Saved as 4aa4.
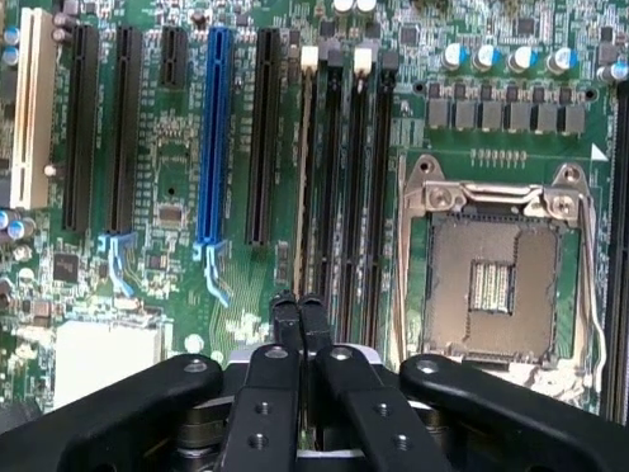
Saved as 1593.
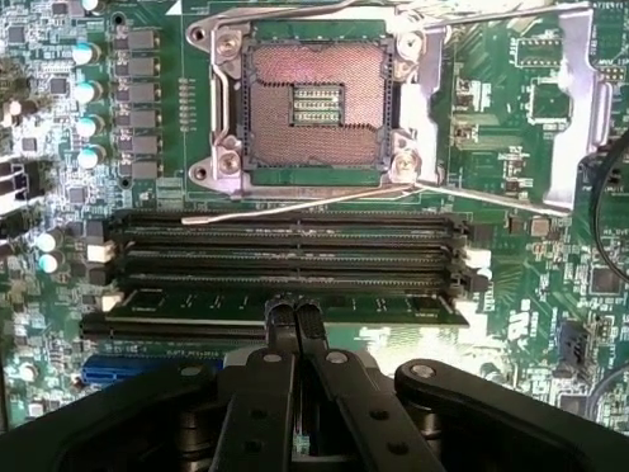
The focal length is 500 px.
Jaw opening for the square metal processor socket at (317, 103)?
2.2 inches
